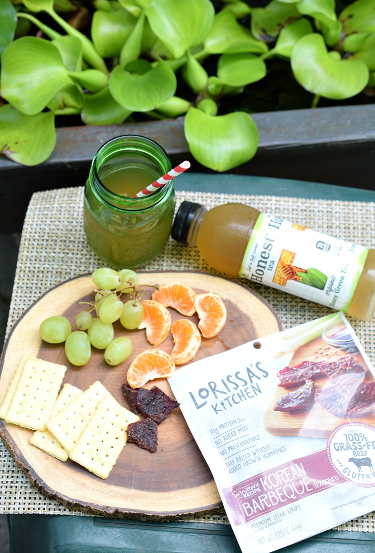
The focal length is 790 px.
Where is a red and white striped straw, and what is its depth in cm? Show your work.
Location: (163, 179)
Edges: (133, 197), (189, 162)
Size in pixels = √((189 - 133)² + (197 - 162)²) = 66 px
Real size ≈ 5.1 cm
Depth = focal length · real size / size in pixels = 790 · 5.1 / 66 = 61.0 cm
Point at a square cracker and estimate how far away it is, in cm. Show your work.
Location: (103, 437)
Edges: (88, 469), (119, 404)
Size in pixels = √((119 - 88)² + (469 - 404)²) = 72 px
Real size ≈ 5.8 cm
Depth = focal length · real size / size in pixels = 790 · 5.8 / 72 = 63.6 cm
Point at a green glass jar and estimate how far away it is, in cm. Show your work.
Location: (122, 211)
Edges: (126, 267), (131, 135)
Size in pixels = √((131 - 126)² + (267 - 135)²) = 132 px
Real size ≈ 11.3 cm
Depth = focal length · real size / size in pixels = 790 · 11.3 / 132 = 67.6 cm
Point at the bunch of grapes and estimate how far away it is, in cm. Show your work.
Location: (101, 321)
Edges: (66, 354), (138, 276)
Size in pixels = √((138 - 66)² + (354 - 276)²) = 106 px
Real size ≈ 9.0 cm
Depth = focal length · real size / size in pixels = 790 · 9.0 / 106 = 67.1 cm
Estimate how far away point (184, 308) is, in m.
0.692
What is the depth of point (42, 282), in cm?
72.2
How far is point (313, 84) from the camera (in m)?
0.739
